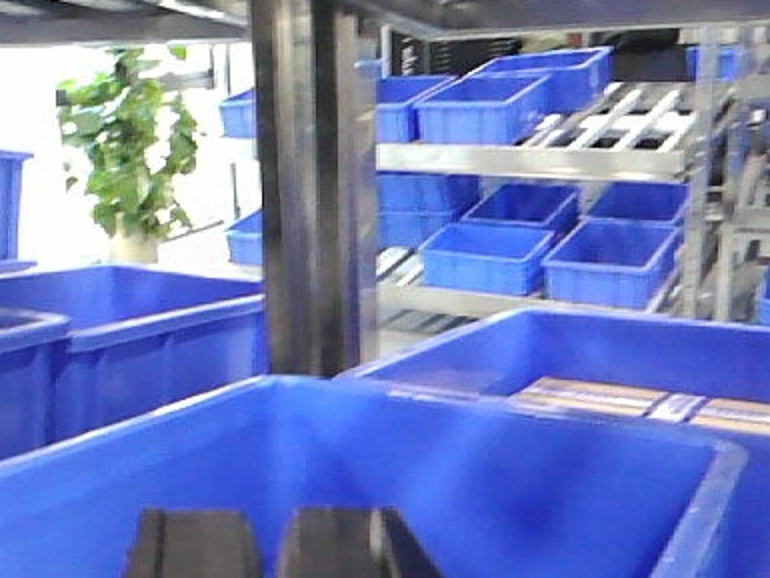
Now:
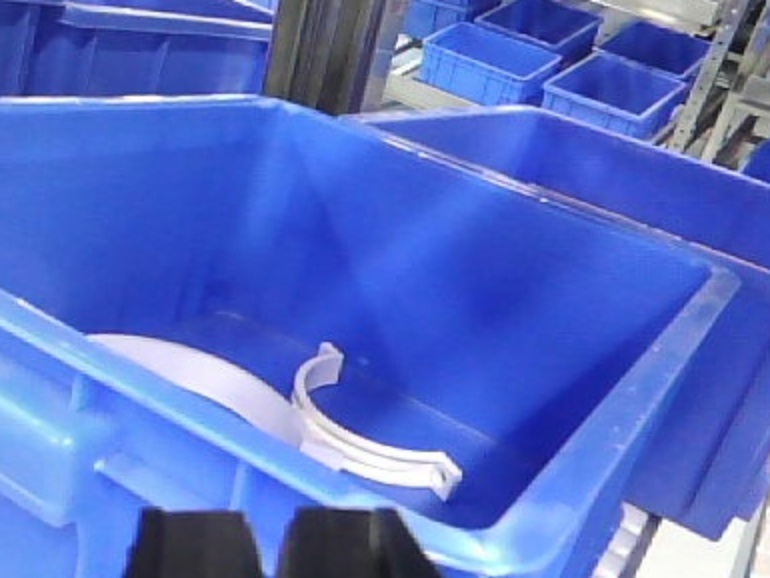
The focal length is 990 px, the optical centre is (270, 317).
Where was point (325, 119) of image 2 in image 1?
[321, 383]
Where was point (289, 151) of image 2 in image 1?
[295, 421]
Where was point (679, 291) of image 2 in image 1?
[691, 476]
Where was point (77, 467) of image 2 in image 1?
out of view
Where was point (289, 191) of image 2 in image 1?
[307, 455]
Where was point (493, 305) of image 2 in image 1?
[525, 522]
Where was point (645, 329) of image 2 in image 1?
[674, 515]
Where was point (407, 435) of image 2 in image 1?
out of view
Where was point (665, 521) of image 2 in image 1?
out of view
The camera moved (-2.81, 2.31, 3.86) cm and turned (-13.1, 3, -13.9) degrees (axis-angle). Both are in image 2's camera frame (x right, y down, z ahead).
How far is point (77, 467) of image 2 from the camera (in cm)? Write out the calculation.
In image 1: out of view, so can't triangulate
Depth ≈ 25.3 cm
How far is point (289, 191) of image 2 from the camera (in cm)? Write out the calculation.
In image 1: (307, 455)
Lens distortion: small
Corrected for the turn = (307, 455) rotated by (13.1, -3, 13.9) degrees = (249, 228)
Parallax in x = 249 − 289 = -40 px
Pixels from centre = 249 − 270 = -21 px
Depth = (focal length × move right − pixels from centre × move ahead) / parallax = (990 × (-2.81) − (-21) × 3.86) / (-40) = (-2781.9 − (-81.06)) / (-40) = -2700.84 / (-40) = 67.5 cm
